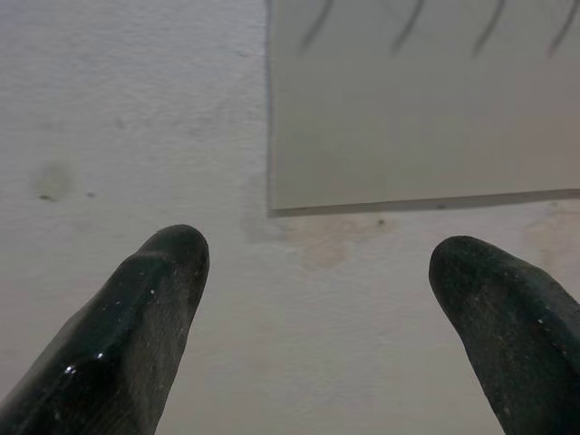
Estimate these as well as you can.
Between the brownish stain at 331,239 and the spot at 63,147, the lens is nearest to the spot at 63,147.
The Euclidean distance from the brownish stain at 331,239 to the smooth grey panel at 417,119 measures 10.9 cm.
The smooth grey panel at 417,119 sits 26.6 cm from the camera.
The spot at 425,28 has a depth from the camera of 24.6 cm.
